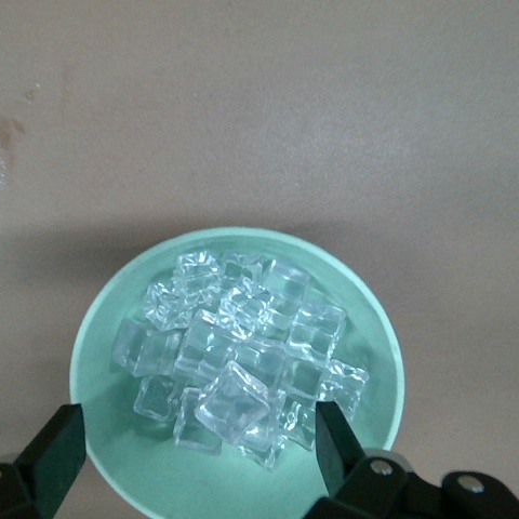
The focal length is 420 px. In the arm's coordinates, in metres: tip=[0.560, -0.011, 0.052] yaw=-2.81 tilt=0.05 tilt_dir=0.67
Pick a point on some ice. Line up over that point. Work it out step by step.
Ice: at (233, 400)
Where the gripper would land: (207, 377)
Gap right in the image ~ 0.012 m
Gap up in the image ~ -0.012 m
Image right, in the arm's axes = (cos(yaw), sin(yaw)) = (cos(-2.81), sin(-2.81)) = (-0.946, -0.326)
Image up, in the arm's axes = (-sin(yaw), cos(yaw)) = (0.326, -0.946)
Move = gap right * image right + gap up * image up = 0.012 * (-0.946, -0.326) + (-0.012) * (0.326, -0.946) = (-0.015, 0.007) m
New position = tip + move = (0.560, -0.011) + (-0.015, 0.007) = (0.545, -0.004) m
Length of the move = sqrt((-0.015)**2 + 0.007**2) = 0.017 m
Lined up already (within 0.02 m)? 0.017 < 0.02, so yes
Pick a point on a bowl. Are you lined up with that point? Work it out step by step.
Bowl: at (168, 480)
Where the gripper would land: (207, 377)
Gap right in the image ~ -0.019 m
Gap up in the image ~ -0.045 m
Image right, in the arm's axes = (cos(yaw), sin(yaw)) = (cos(-2.81), sin(-2.81)) = (-0.946, -0.326)
Image up, in the arm's axes = (-sin(yaw), cos(yaw)) = (0.326, -0.946)
Move = gap right * image right + gap up * image up = -0.019 * (-0.946, -0.326) + (-0.045) * (0.326, -0.946) = (0.003, 0.049) m
New position = tip + move = (0.560, -0.011) + (0.003, 0.049) = (0.563, 0.038) m
Length of the move = sqrt(0.003**2 + 0.049**2) = 0.049 m
Lined up (within 0.02 m)? 0.049 >= 0.02, so no
